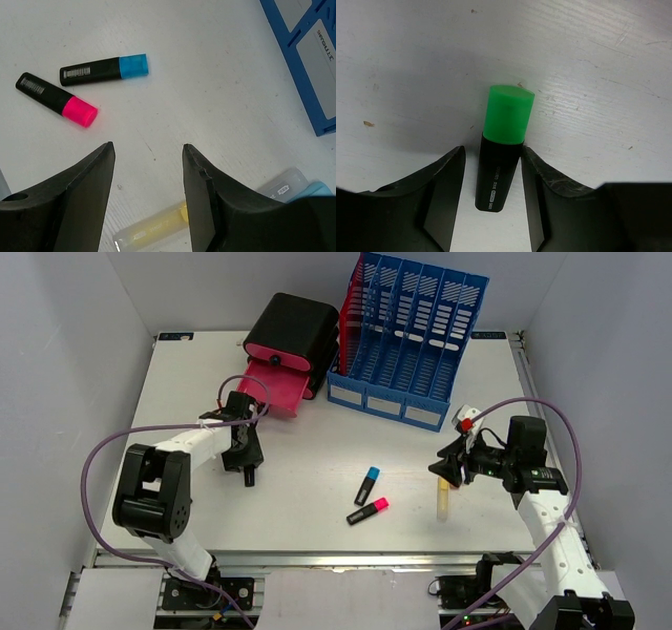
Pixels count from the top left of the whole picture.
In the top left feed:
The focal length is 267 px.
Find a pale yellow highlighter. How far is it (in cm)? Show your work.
Location: (149, 231)
Edge pixels: (147, 218), (157, 241)
Span in pixels = √((157 − 147)² + (241 − 218)²) = 25 px
Real span ≈ 2.4 cm
Distance from the camera = focal length × real span ÷ span in pixels = 267 × 2.4 ÷ 25 = 25.6 cm
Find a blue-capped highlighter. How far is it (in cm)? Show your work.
Location: (104, 68)
Edge pixels: (60, 76), (148, 64)
Span in pixels = √((148 − 60)² + (76 − 64)²) = 89 px
Real span ≈ 10.5 cm
Distance from the camera = focal length × real span ÷ span in pixels = 267 × 10.5 ÷ 89 = 31.5 cm
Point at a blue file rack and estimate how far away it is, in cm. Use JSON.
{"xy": [321, 42], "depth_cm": 24.6}
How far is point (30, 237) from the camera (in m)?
0.06
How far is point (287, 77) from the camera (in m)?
0.31
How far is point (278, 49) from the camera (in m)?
0.32
